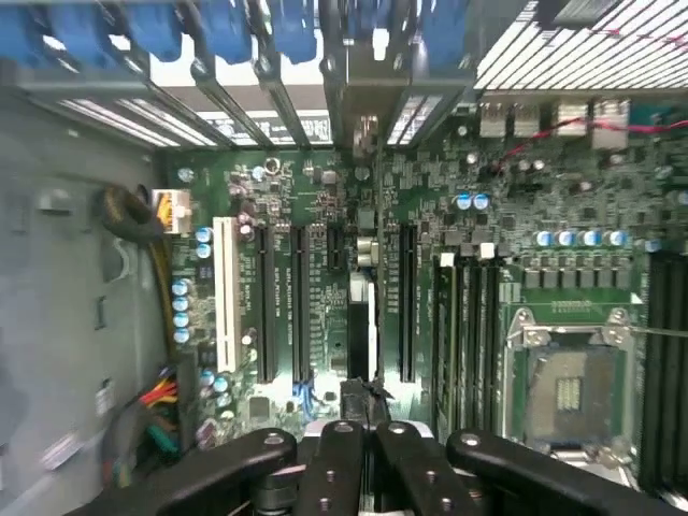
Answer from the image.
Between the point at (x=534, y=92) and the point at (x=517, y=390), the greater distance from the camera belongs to the point at (x=517, y=390).
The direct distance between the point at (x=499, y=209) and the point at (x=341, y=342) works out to 118 millimetres.
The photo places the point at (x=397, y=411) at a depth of 247 millimetres.
